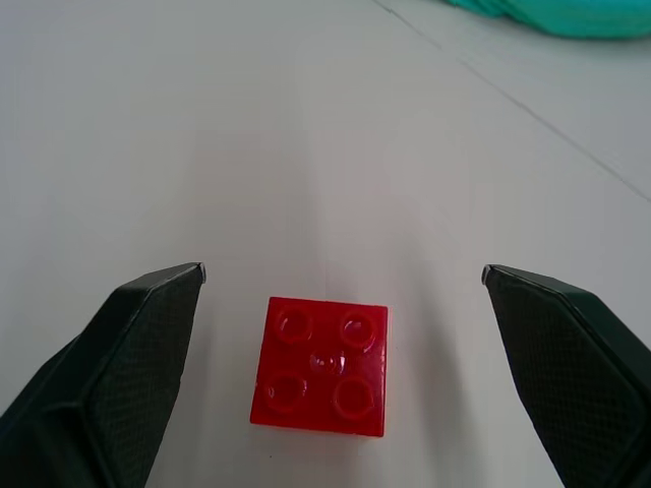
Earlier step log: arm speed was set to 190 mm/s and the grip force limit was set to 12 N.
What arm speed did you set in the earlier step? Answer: 190 mm/s
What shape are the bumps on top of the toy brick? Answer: The bumps are round.
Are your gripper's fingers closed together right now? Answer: No, they are spread apart.
Which is more close to camera, the point at (314, 145) or the point at (165, 303)? Answer: point at (165, 303)
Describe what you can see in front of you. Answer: I see a red toy brick with round studs resting on a pale, plain surface. My two dark gripper fingers are at the left and right edges, and a thin dark line crosses the surface on the right. Part of something teal is visible at the top right.
